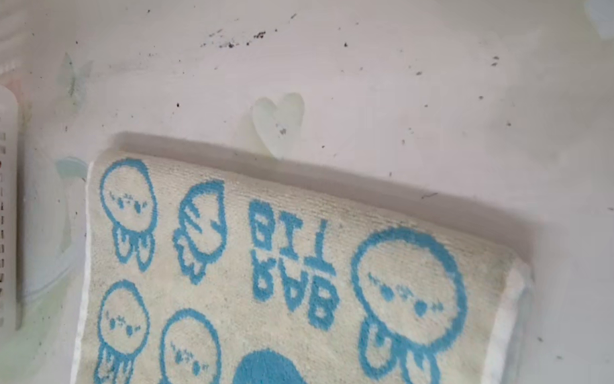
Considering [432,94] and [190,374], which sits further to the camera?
[190,374]

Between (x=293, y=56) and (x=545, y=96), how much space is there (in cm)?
11.9

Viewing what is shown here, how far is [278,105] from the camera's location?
0.779 feet

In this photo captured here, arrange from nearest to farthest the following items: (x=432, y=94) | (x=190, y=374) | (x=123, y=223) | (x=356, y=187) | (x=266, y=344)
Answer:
(x=432, y=94)
(x=356, y=187)
(x=266, y=344)
(x=190, y=374)
(x=123, y=223)

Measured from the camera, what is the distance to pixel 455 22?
189 mm

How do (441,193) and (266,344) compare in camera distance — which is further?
(266,344)

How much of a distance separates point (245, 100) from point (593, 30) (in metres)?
0.164

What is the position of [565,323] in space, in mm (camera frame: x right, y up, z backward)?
(94, -44, -169)

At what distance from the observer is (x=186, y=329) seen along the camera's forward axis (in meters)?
0.266

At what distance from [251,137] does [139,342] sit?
14.4 centimetres

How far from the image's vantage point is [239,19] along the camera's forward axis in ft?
0.825

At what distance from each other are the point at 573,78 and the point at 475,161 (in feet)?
0.147

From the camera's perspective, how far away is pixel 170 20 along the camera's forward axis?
0.924ft

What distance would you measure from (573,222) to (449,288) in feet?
0.164

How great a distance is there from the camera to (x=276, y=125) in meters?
0.238

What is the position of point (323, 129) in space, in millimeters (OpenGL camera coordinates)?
(8, 29, -223)

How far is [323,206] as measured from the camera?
0.206 m

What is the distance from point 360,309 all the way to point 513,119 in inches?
3.90

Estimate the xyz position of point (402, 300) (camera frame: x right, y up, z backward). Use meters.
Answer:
(0.039, -0.042, -0.190)

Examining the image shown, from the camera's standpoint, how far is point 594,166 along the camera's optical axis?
16.3cm

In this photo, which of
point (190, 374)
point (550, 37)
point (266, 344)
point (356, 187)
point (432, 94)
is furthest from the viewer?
point (190, 374)

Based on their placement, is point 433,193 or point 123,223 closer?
point 433,193

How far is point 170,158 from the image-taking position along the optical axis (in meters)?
0.280
